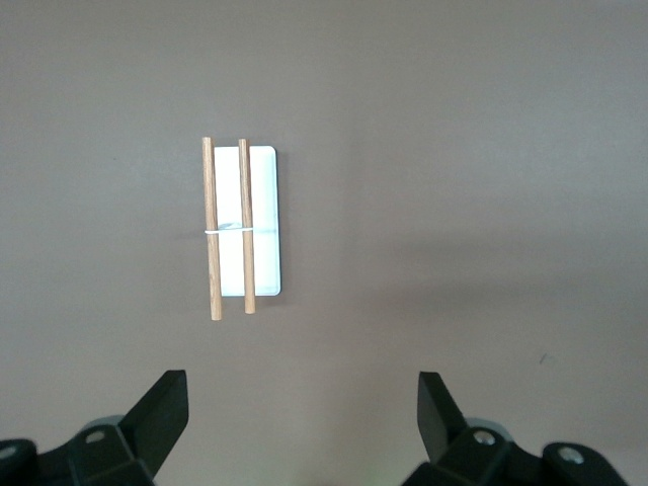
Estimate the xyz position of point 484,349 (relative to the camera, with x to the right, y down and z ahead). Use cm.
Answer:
(26.8, 17.4, 66.5)

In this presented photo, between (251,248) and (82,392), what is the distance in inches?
16.40

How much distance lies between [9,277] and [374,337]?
61.9cm

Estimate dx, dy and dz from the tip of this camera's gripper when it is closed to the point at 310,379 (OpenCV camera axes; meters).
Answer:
(-0.018, 0.163, 0.506)

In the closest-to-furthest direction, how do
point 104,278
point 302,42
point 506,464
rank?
point 506,464
point 302,42
point 104,278

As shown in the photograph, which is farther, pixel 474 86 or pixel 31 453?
pixel 474 86

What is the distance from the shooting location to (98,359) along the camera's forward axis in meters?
0.666

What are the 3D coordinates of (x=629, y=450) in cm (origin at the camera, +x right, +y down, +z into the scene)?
(53.0, 35.6, 68.5)

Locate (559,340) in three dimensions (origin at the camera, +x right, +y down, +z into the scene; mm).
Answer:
(396, 159, 663)

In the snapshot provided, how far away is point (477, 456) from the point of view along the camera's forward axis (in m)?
0.099

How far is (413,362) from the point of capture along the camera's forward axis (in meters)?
0.668

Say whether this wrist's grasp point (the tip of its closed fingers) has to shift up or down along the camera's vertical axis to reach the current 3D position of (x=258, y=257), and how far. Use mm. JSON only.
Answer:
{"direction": "up", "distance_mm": 46}

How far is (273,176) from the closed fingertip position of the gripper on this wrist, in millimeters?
497

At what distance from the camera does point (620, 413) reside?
0.677 m

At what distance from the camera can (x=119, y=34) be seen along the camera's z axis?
2.002ft

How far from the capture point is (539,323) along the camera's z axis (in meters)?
0.660

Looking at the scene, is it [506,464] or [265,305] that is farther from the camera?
[265,305]

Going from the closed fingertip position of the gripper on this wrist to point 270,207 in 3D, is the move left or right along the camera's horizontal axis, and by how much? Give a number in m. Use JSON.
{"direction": "left", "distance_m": 0.080}

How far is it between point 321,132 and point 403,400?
472mm

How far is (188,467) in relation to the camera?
0.688m

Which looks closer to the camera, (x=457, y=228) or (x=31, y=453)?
(x=31, y=453)

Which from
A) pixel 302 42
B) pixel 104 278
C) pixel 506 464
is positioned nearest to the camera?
pixel 506 464

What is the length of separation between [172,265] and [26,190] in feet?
0.870

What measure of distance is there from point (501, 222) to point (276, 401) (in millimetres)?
484

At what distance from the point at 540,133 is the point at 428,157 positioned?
183 mm

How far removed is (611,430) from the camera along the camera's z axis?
2.234 feet

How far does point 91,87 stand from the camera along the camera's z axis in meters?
0.619
